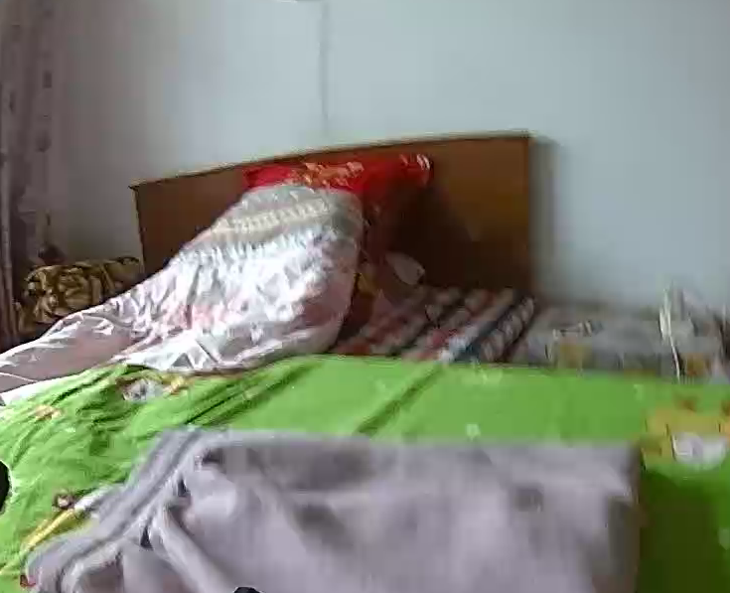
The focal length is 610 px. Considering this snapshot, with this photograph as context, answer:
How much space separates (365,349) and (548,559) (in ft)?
3.673

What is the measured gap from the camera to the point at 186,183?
7.189ft

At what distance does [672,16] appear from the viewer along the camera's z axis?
1423mm

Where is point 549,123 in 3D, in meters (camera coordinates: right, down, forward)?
(0.488, -0.501, 1.641)

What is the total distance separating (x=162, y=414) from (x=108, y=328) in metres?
1.033

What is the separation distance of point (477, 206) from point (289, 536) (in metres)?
1.546

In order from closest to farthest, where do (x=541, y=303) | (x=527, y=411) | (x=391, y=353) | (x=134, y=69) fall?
(x=527, y=411) → (x=391, y=353) → (x=541, y=303) → (x=134, y=69)

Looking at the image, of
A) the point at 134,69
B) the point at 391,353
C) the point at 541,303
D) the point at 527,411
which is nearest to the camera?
the point at 527,411

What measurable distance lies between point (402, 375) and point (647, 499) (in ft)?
1.110

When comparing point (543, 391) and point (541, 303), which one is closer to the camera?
point (543, 391)

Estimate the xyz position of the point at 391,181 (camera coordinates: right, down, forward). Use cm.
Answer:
(6.5, -32.3, 172.1)

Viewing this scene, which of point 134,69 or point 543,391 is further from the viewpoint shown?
point 134,69

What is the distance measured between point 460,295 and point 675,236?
0.630m

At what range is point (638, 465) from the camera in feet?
1.192

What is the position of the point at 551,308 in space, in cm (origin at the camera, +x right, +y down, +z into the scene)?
(51.6, 2.8, 166.1)

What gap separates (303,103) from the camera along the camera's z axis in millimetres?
1970

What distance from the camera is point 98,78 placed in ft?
7.724

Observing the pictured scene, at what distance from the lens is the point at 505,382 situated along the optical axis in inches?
24.55

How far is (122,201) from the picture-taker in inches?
94.66

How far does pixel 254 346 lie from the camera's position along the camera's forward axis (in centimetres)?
124.9

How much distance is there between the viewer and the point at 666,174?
1523 mm

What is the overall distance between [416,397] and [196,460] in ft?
0.911

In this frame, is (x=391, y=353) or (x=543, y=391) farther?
(x=391, y=353)
